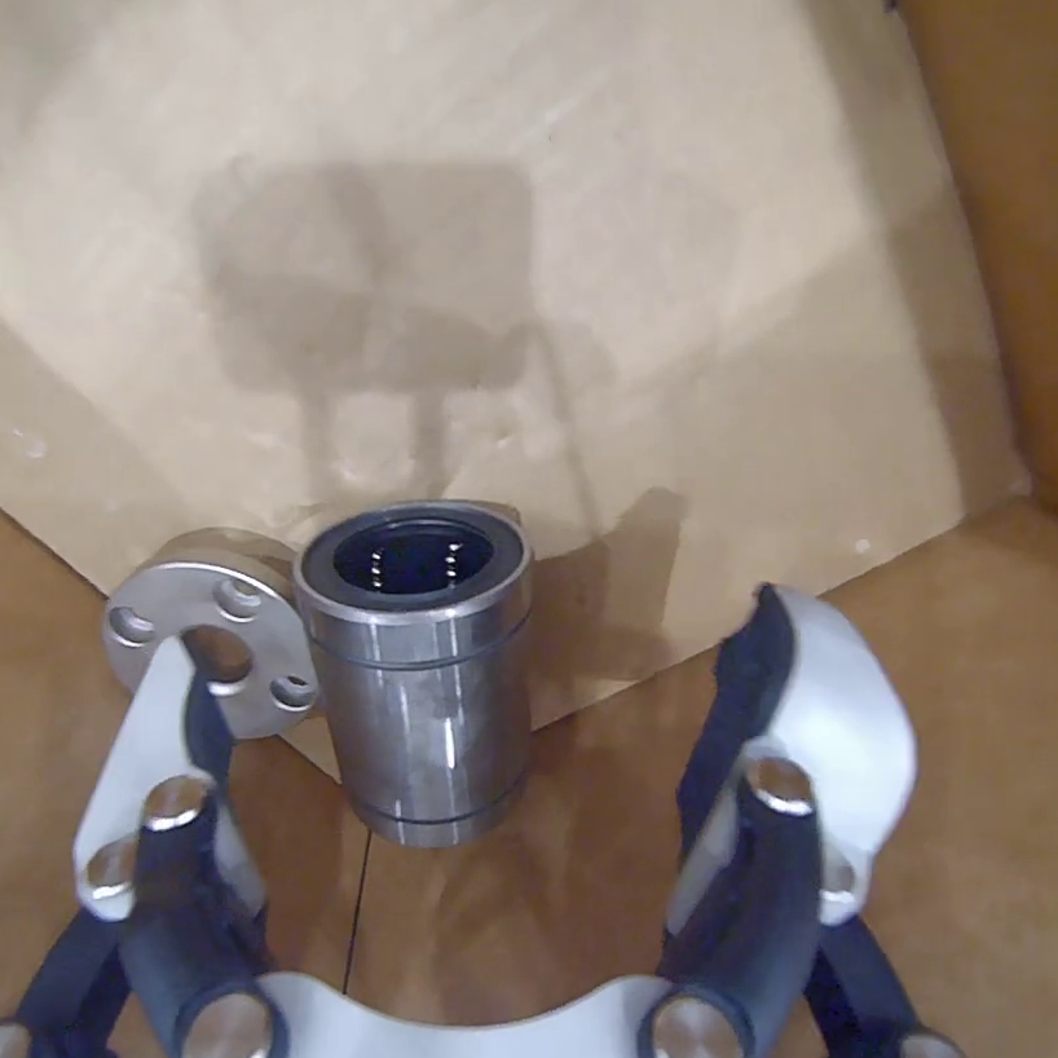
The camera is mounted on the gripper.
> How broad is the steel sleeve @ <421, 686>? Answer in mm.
Approximately 43 mm.
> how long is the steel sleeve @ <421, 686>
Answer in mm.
79 mm, roughly.
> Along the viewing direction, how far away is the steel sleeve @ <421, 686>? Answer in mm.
It's roughly 120 mm from the lens.
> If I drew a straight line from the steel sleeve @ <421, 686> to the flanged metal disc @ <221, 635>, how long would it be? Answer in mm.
Just about 64 mm.
